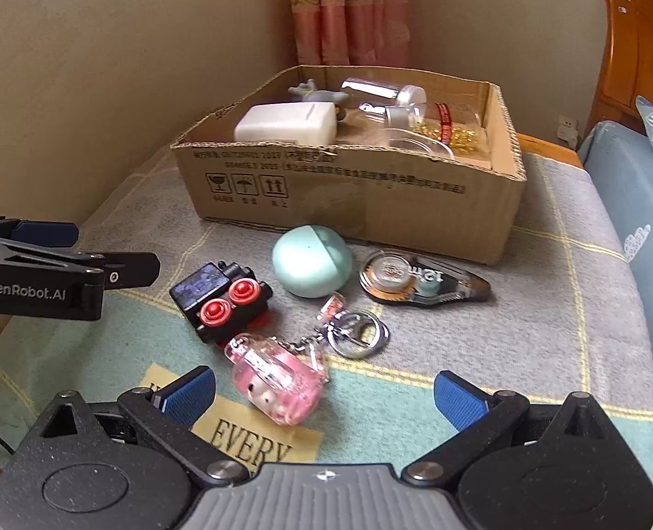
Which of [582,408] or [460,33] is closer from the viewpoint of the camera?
[582,408]

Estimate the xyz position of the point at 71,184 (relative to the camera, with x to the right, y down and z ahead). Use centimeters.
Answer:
(-28.5, -9.8, 29.8)

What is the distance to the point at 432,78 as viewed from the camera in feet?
1.119

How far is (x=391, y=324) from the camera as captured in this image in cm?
19.9

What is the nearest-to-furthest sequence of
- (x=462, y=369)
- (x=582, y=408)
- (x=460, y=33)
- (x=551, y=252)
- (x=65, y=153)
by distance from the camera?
(x=582, y=408) → (x=462, y=369) → (x=551, y=252) → (x=65, y=153) → (x=460, y=33)

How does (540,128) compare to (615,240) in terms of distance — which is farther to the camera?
(540,128)

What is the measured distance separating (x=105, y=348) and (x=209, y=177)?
147mm

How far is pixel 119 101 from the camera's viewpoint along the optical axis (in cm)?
33.1

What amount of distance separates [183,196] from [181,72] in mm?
253

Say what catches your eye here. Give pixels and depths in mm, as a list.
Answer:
- mint-green case [312,267]: 207 mm
- correction-tape dispenser [422,279]: 208 mm
- pink keychain [278,384]: 150 mm
- cardboard box [356,199]: 217 mm

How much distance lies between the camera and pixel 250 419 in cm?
16.4

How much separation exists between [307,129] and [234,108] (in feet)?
0.264

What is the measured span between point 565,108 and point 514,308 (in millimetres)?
1260

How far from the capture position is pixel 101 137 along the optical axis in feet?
1.057

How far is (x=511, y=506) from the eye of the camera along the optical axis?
0.039m

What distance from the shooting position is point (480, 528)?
36 millimetres

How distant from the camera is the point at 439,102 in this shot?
0.359m

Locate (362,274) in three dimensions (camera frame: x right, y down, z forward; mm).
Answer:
(23, 6, 216)
